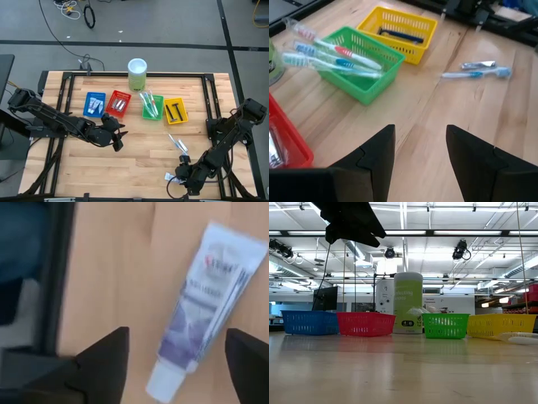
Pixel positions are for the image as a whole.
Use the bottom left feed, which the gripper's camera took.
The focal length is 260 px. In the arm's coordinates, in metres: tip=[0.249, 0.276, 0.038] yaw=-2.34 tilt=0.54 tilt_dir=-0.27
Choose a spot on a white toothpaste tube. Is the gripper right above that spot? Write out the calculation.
White toothpaste tube: pixel (204, 310)
Where the gripper would land: (193, 333)
Offset right in the image ≈ 0.007 m
Offset up in the image ≈ 0.012 m
Image right, in the arm's axes = (cos(yaw), sin(yaw)) = (cos(-2.34), sin(-2.34)) = (-0.696, -0.718)
Image up, in the arm's axes = (-sin(yaw), cos(yaw)) = (0.718, -0.696)
Move = offset right × image right + offset up × image up = 0.007 × (-0.696, -0.718) + 0.012 × (0.718, -0.696) = (0.004, -0.013) m
New position = tip + move = (0.249, 0.276) + (0.004, -0.013) = (0.253, 0.263) m
Length of the move = √(0.004² + (-0.013)²) = 0.014 m
Lined up (within 0.02 m)? 0.014 < 0.02, so yes
